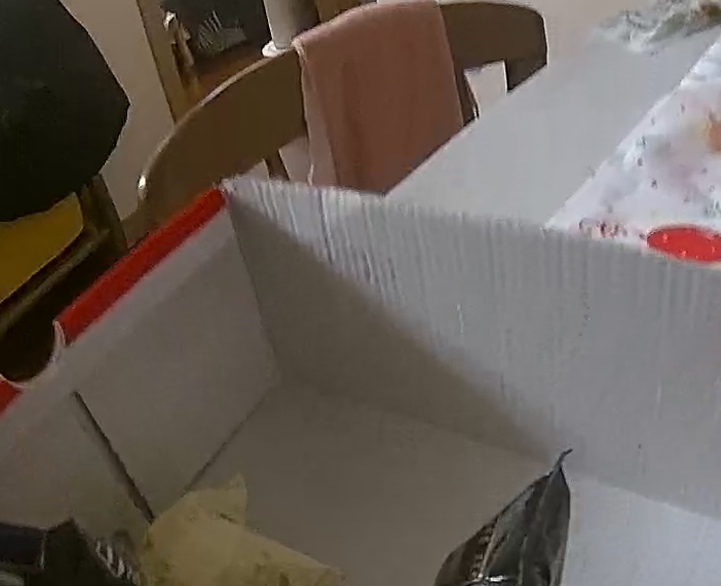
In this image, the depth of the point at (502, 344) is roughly 274 millimetres.
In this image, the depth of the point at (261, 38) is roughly 3362 millimetres.
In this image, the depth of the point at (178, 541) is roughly 250 millimetres.
